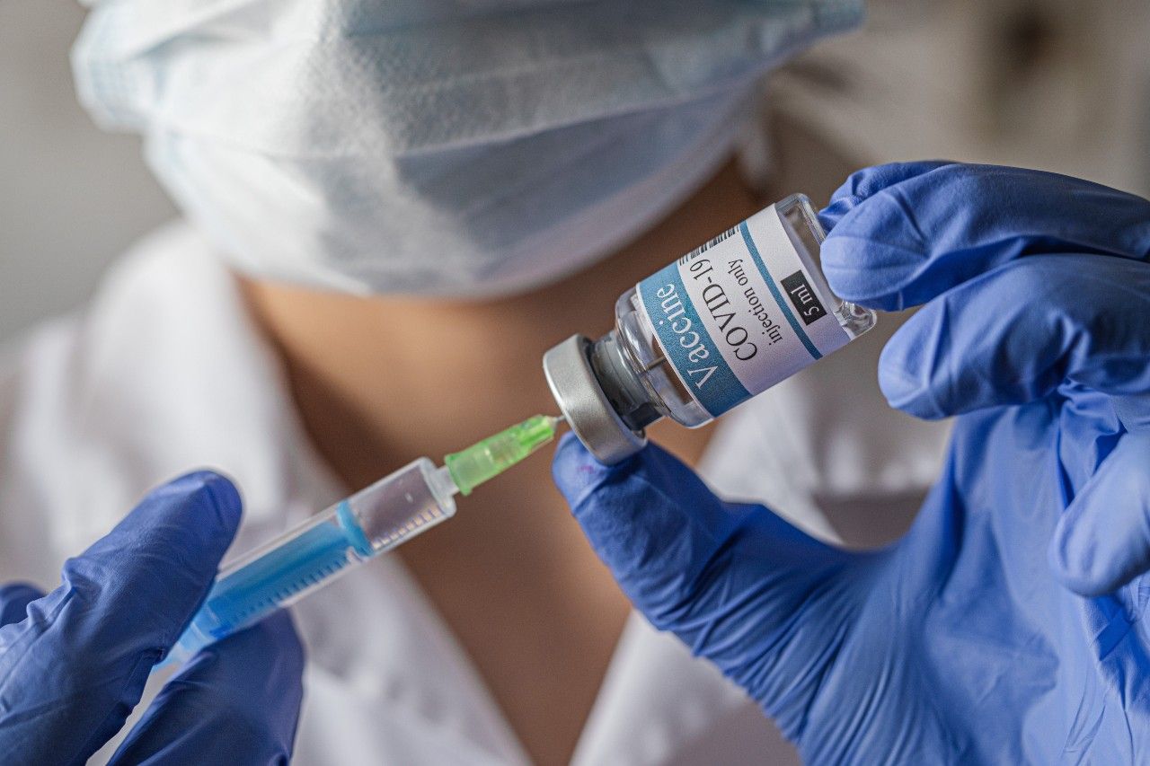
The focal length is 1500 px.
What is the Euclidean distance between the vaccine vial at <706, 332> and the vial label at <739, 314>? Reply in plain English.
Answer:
It comes to 6 millimetres.
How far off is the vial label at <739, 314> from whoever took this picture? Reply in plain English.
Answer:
220 millimetres.
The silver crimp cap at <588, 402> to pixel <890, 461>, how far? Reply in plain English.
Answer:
Straight line: 104 millimetres.
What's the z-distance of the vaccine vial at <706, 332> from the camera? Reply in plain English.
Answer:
It's 222 millimetres away.
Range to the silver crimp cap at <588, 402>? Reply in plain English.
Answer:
I'd estimate 230 millimetres.
